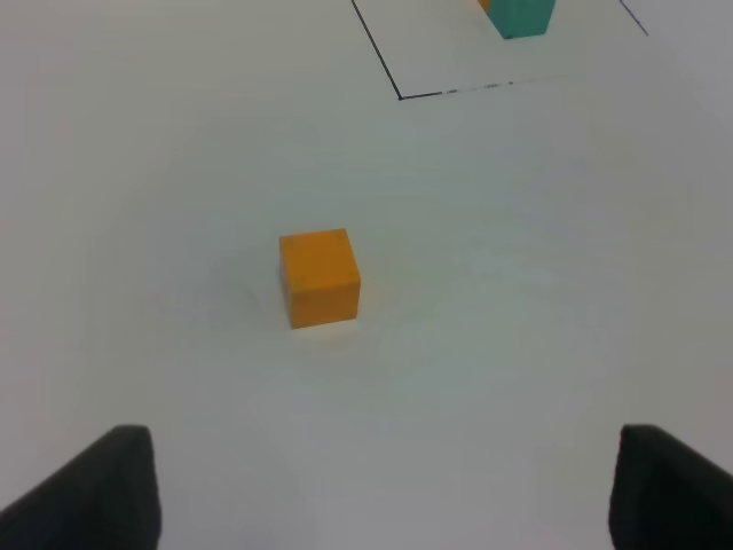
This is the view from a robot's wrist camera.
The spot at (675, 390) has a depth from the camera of 40.5 cm.
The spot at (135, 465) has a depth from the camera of 11.1 cm.
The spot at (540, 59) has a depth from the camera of 57.2 cm.
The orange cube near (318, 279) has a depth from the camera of 38.1 cm.
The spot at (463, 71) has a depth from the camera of 55.6 cm.
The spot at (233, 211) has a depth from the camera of 45.5 cm.
